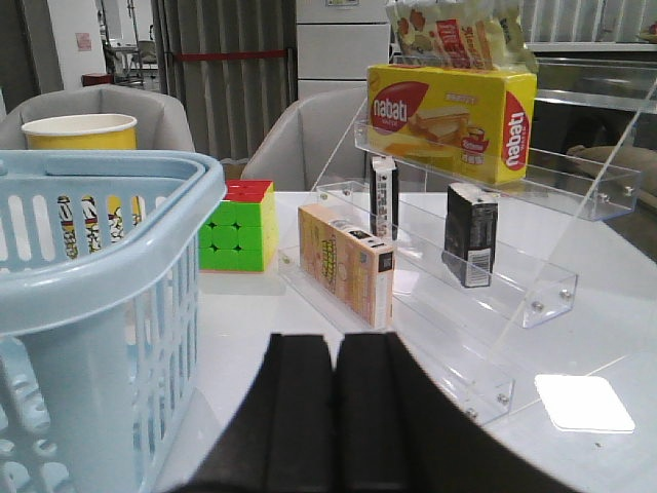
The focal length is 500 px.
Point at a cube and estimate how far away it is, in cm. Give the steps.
Pixel: (239, 225)
Opposite edges: (239, 180), (239, 271)
Size in pixels = 271 - 180 = 91 px
True size ≈ 11.8 cm
Depth = focal length × true size / size in pixels = 500 × 11.8 / 91 = 64.8 cm
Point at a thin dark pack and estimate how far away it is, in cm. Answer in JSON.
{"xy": [383, 199], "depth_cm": 49.5}
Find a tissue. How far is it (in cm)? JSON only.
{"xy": [469, 234], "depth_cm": 40.4}
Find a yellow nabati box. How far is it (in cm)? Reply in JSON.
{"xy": [452, 92], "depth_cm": 45.6}
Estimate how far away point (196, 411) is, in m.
0.395
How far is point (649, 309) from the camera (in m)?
0.534
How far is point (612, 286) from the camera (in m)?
0.584
